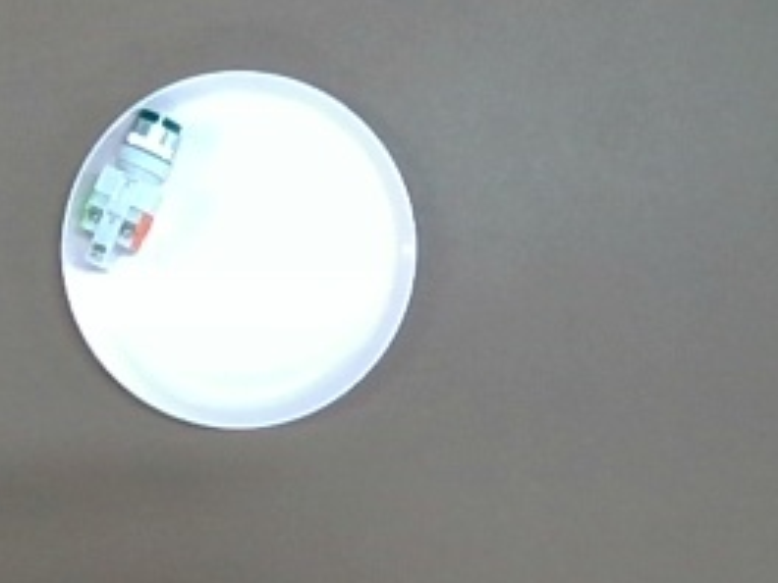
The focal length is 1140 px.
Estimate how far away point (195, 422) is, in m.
0.604
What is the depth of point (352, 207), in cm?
60.1
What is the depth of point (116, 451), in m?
0.624
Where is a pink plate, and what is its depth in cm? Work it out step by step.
Location: (281, 301)
Opposite edges: (60, 250), (416, 250)
Apparent span = 416 - 60 = 356 px
True span ~ 18.6 cm
Distance from the camera = focal length * true span / apparent span = 1140 * 18.6 / 356 = 59.6 cm
